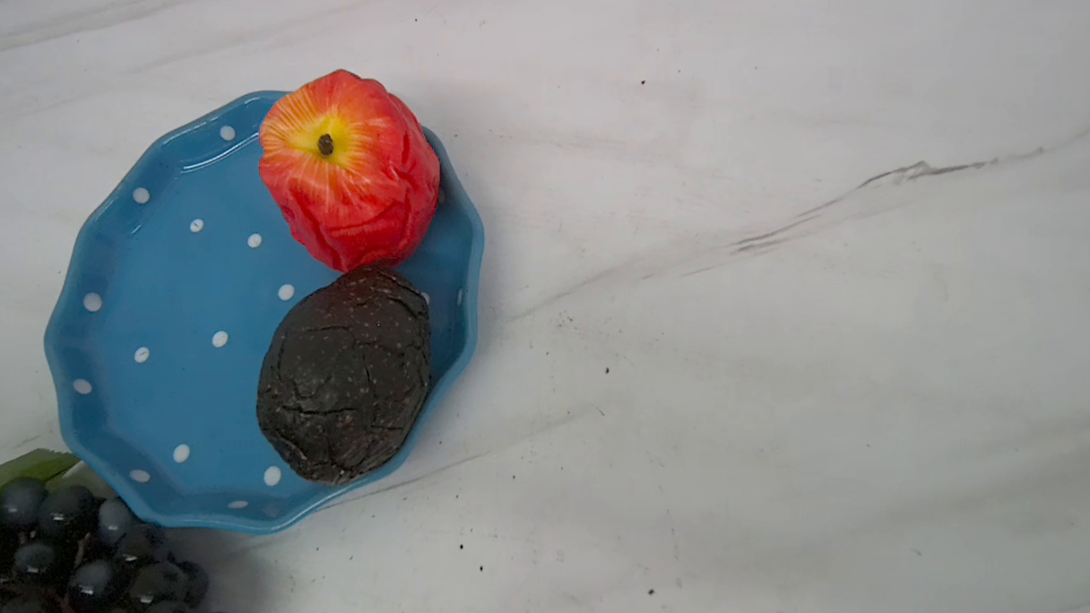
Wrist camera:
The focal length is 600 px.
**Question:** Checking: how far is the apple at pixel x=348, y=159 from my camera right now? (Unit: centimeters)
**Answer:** Its depth is about 21.8 centimeters.

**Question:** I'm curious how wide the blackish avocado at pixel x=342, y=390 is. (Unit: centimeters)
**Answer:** roughly 5.6 centimeters

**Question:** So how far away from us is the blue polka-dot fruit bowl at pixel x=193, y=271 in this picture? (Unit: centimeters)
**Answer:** It's roughly 28.6 centimeters from the lens.

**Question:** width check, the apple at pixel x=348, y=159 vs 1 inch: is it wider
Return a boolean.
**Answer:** True

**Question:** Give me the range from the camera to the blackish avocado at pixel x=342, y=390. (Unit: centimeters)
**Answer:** Somewhere near 19.9 centimeters.

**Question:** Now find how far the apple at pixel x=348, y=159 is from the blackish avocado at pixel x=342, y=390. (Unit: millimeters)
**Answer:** Roughly 78 millimeters.

